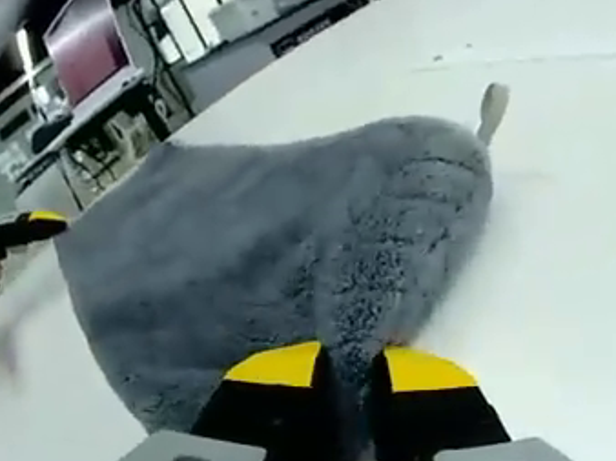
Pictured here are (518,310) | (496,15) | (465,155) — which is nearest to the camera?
(518,310)

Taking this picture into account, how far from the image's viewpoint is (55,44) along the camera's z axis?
719mm

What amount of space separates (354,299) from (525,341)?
59mm

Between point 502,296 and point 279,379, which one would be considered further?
point 502,296

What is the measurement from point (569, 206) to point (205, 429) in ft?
0.51

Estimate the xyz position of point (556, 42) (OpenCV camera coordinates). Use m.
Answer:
(0.209, -0.152, 0.247)

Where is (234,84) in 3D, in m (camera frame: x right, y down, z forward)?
(-0.494, -0.932, 2.356)

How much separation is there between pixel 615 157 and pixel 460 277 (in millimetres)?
98

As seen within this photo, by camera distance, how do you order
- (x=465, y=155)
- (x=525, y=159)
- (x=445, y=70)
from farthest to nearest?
(x=445, y=70)
(x=525, y=159)
(x=465, y=155)

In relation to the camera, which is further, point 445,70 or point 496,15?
point 496,15

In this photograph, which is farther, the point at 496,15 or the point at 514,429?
the point at 496,15

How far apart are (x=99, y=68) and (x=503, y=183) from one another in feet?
2.64

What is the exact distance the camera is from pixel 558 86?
0.20 meters

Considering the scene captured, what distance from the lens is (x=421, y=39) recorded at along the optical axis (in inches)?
16.52

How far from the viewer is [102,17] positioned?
594mm

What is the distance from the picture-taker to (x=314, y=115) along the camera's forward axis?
36.9 cm

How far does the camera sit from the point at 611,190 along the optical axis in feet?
0.42

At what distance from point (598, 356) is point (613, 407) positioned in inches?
0.74

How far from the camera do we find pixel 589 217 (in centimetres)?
12.6

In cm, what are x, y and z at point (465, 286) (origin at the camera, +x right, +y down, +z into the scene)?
(5.9, 2.3, 13.7)

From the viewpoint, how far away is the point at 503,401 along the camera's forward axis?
0.10 m

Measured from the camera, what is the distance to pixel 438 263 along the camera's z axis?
0.13 m
